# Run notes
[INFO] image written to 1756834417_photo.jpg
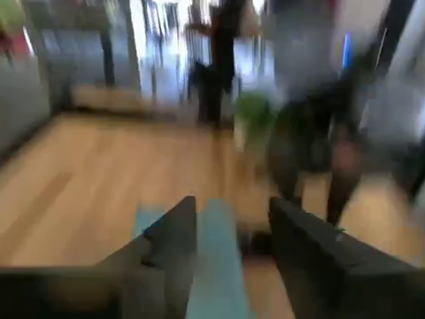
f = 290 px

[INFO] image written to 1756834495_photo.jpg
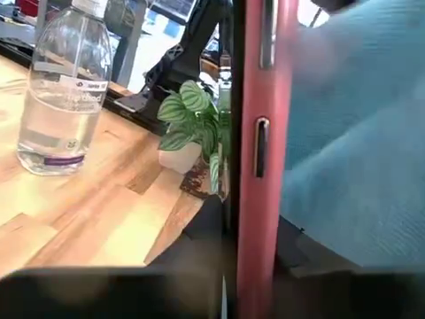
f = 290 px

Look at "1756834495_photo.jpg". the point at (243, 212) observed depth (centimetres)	6.3
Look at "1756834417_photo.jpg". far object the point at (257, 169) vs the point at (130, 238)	point at (257, 169)
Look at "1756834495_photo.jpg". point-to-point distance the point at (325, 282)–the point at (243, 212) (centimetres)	2.5
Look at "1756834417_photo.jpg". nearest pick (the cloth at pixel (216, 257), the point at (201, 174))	cloth at pixel (216, 257)
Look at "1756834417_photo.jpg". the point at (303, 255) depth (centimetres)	7.7
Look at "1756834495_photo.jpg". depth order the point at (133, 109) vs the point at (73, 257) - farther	point at (133, 109)
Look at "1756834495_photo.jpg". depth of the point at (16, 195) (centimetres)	30.7
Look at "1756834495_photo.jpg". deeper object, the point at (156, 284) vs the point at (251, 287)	point at (251, 287)
